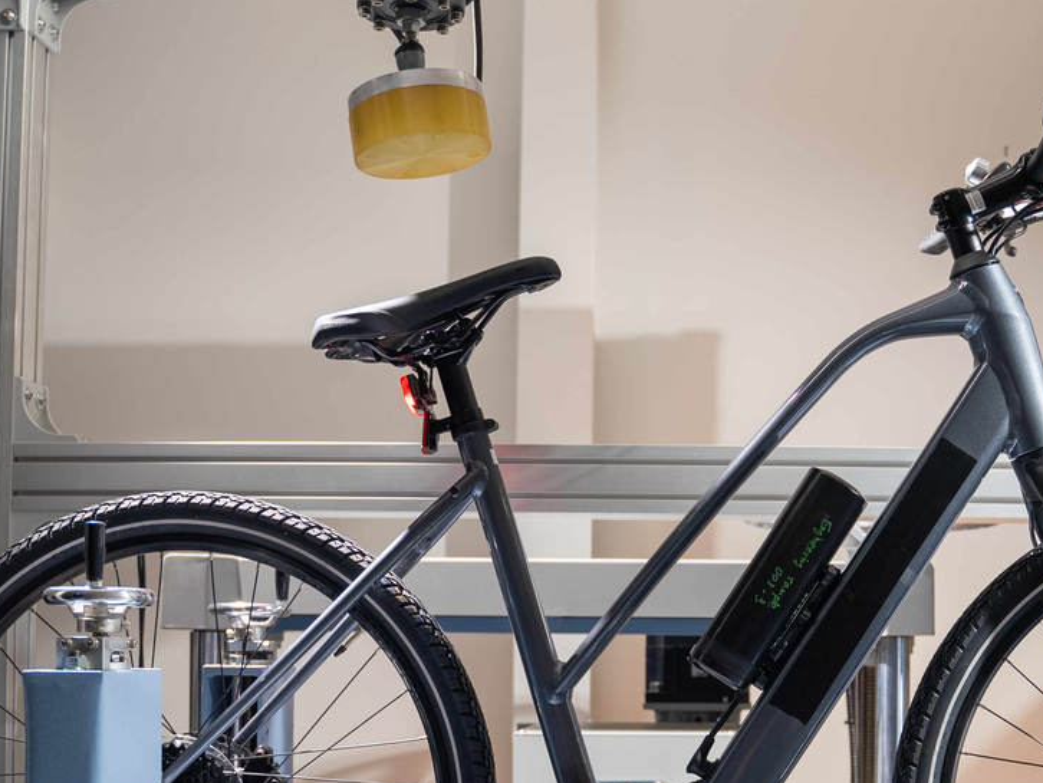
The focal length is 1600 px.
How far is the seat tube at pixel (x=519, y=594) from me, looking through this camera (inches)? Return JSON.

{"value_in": 74.0}

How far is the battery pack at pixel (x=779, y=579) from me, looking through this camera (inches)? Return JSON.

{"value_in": 70.0}

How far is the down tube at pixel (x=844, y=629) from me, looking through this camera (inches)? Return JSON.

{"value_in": 70.7}

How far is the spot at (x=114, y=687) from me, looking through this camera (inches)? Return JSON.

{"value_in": 55.6}

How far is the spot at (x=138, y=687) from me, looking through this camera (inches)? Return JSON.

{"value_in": 56.6}

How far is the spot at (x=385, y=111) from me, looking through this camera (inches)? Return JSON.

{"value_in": 75.9}

